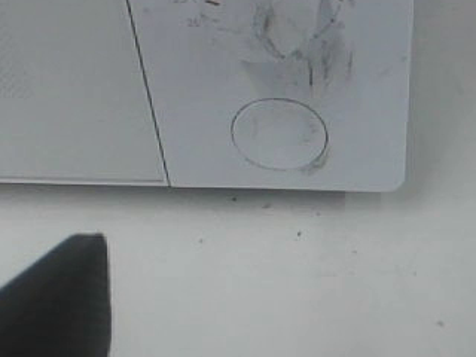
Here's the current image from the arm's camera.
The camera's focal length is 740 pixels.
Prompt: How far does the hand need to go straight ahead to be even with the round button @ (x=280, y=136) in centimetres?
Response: 15.4

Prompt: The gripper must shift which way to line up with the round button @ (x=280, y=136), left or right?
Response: left

